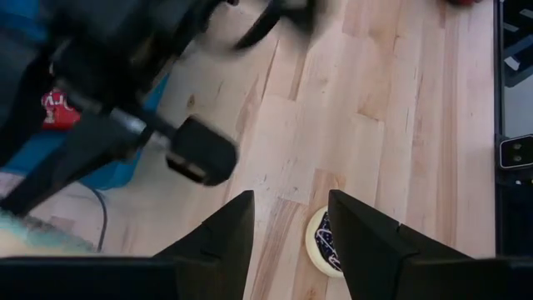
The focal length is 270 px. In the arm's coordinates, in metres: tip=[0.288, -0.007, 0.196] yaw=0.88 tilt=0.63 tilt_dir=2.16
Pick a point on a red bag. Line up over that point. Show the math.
Red bag: at (62, 115)
Spot straight below the gripper: (241, 214)
Error right in the image ≈ -0.190 m
Error up in the image ≈ 0.098 m
Image right, in the arm's axes = (cos(yaw), sin(yaw)) = (cos(0.88), sin(0.88)) = (0.637, 0.771)
Image up, in the arm's axes = (-sin(yaw), cos(yaw)) = (-0.771, 0.637)
Move = error right · image right + error up · image up = -0.190 · (0.637, 0.771) + 0.098 · (-0.771, 0.637) = (-0.197, -0.084) m
Target = tip + move = (0.288, -0.007) + (-0.197, -0.084) = (0.091, -0.091) m
Length of the move = √((-0.197)² + (-0.084)²) = 0.214 m
Already lined up (within 0.02 m)? 0.214 ≥ 0.02, so no
